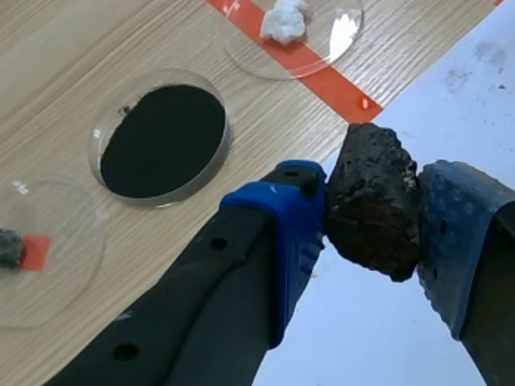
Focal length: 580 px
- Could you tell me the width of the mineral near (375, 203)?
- 23 millimetres.
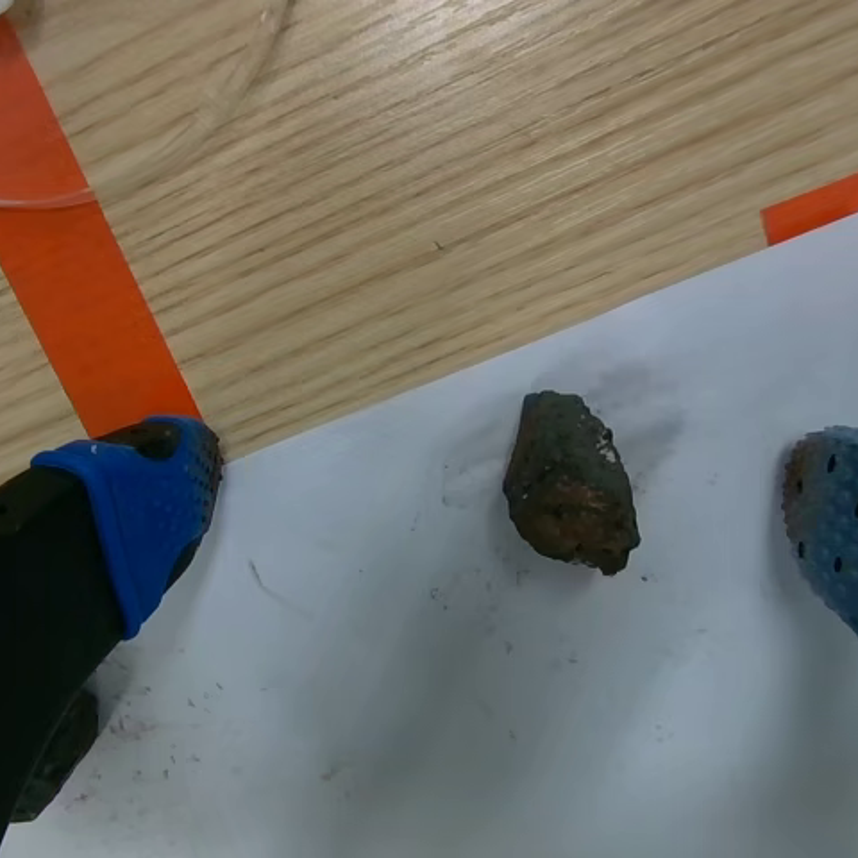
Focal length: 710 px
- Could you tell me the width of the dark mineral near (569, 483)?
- 18 millimetres.
